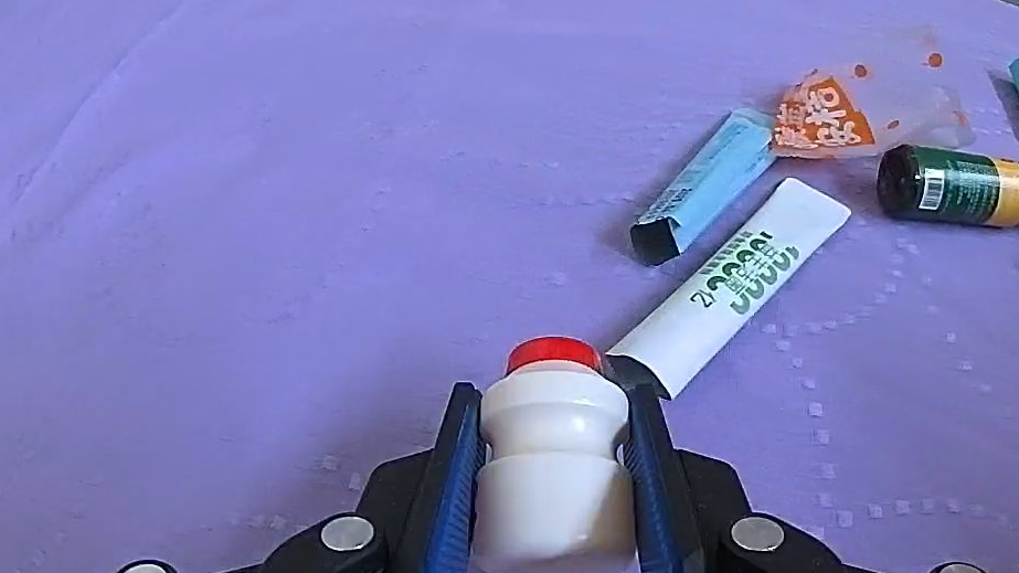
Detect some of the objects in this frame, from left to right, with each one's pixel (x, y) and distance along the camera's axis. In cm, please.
white tube: [676, 340], 15.1 cm
light blue tube: [738, 152], 20.0 cm
orange plastic wrapper: [897, 89], 19.2 cm

